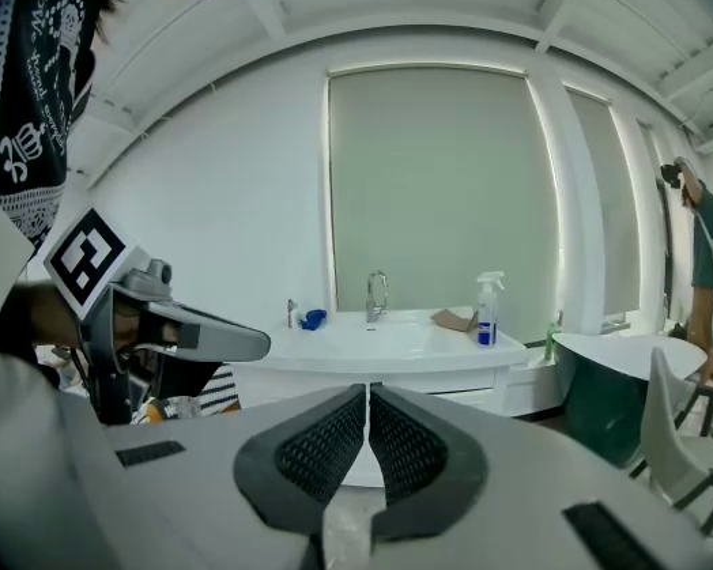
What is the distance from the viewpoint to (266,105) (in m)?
1.099

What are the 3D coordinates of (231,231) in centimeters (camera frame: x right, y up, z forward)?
(-78.4, 33.0, 116.0)

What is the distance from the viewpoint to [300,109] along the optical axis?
1067 mm

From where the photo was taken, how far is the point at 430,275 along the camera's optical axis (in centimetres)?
118.9

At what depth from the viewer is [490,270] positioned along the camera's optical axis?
1.131 meters

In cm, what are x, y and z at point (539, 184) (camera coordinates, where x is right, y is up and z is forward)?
(126.0, 70.4, 101.8)

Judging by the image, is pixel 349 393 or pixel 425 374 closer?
pixel 349 393

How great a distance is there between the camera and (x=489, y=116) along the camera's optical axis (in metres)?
1.033

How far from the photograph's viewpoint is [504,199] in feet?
3.535

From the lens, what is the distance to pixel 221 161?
1.161 meters

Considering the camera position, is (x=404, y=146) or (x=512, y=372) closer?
(x=512, y=372)

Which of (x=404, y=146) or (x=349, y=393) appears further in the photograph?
(x=404, y=146)

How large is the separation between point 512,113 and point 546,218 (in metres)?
0.840

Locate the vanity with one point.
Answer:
(383,338)

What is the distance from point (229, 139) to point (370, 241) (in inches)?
49.76

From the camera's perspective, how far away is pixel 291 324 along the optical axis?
1014mm

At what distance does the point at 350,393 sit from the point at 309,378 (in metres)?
0.616

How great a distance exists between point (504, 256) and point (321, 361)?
1.238m
